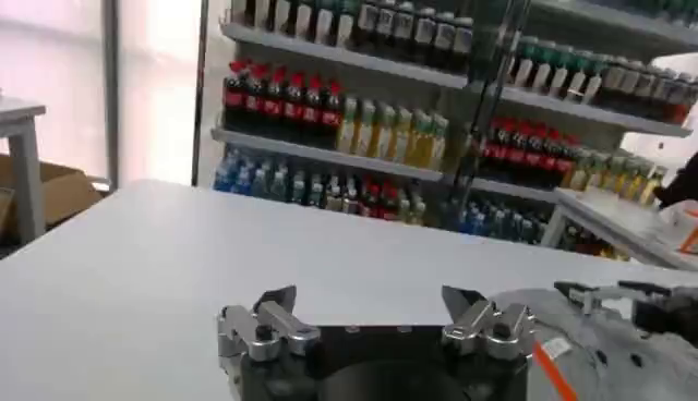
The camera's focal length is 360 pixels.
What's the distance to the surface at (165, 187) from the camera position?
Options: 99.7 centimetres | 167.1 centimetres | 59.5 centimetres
59.5 centimetres
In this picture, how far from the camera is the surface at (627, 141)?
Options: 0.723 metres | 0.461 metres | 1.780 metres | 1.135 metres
1.780 metres
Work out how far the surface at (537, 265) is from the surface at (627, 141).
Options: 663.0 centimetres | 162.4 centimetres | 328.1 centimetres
162.4 centimetres
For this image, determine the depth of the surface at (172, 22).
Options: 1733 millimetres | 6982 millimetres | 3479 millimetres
1733 millimetres
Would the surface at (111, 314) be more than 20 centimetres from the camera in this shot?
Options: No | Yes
Yes
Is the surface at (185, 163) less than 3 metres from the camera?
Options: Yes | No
Yes
